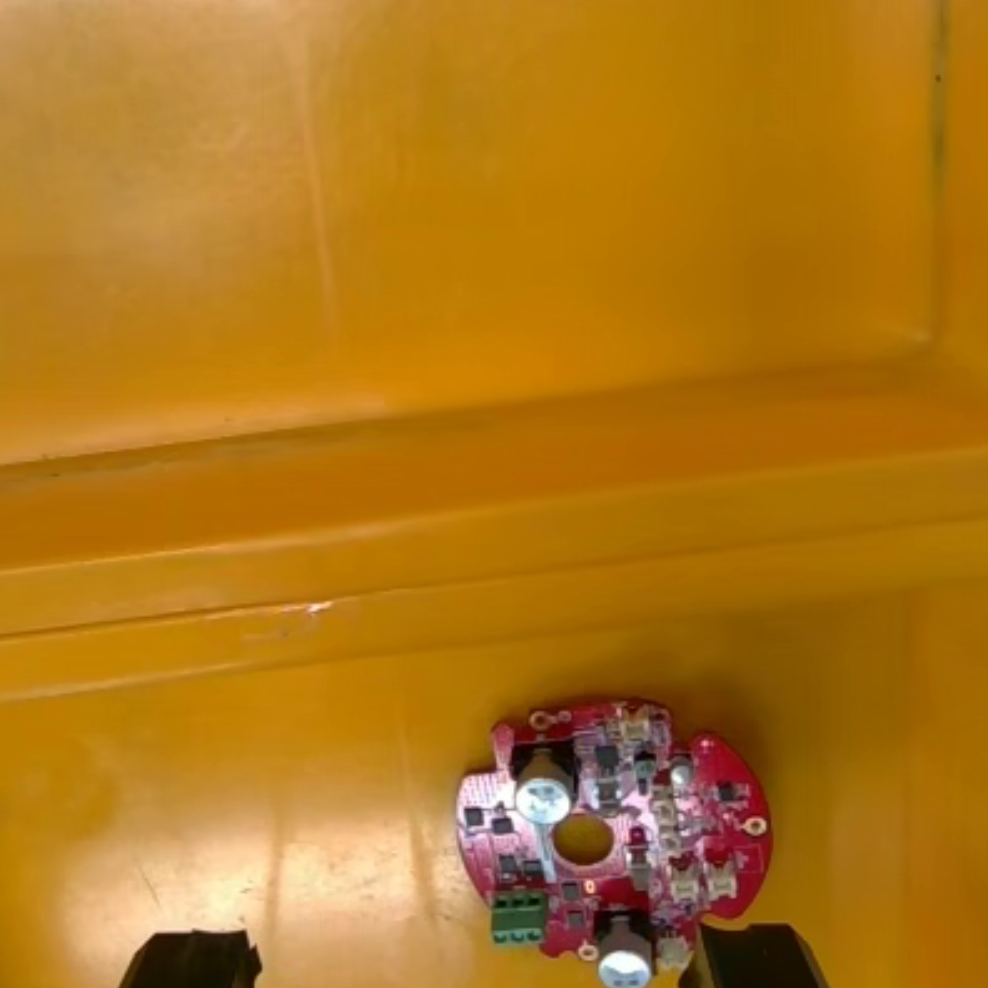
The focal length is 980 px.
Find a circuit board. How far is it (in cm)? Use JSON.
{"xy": [610, 829], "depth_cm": 28.8}
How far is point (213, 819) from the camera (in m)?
0.29
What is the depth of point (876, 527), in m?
0.20
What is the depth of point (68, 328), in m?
0.24
